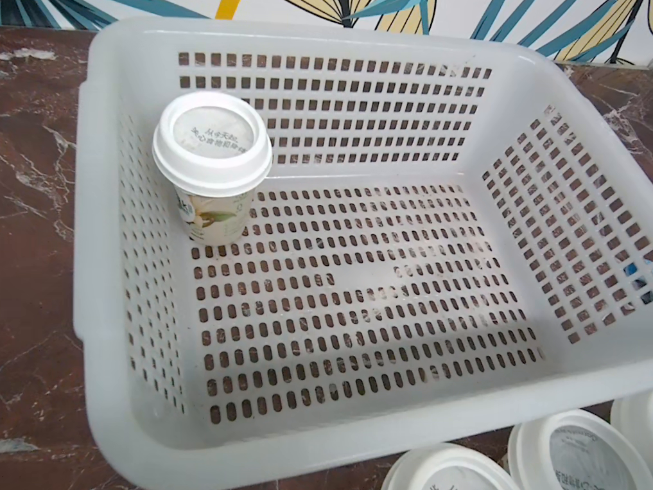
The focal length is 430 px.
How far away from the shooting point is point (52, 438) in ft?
0.74

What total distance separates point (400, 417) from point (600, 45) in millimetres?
709

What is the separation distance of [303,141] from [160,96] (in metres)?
0.11

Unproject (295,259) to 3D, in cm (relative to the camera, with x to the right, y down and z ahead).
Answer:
(-2.4, 1.1, 32.7)

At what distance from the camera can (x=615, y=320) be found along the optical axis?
1.023 ft

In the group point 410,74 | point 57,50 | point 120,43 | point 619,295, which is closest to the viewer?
point 120,43

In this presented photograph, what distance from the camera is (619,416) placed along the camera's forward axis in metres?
0.24

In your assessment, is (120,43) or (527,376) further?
(527,376)

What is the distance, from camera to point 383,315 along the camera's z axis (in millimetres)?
318

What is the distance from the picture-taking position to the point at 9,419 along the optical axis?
0.740ft

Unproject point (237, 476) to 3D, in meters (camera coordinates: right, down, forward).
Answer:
(-0.032, 0.077, 0.145)

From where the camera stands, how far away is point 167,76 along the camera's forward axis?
28.5 centimetres

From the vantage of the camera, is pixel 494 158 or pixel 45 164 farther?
pixel 494 158

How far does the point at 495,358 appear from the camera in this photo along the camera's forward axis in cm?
32.1

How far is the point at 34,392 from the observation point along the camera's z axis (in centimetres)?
23.6

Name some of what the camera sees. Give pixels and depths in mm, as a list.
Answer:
- white basket (426,429): 170 mm

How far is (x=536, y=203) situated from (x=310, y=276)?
19.9cm

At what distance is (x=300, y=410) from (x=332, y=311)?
2.84 inches
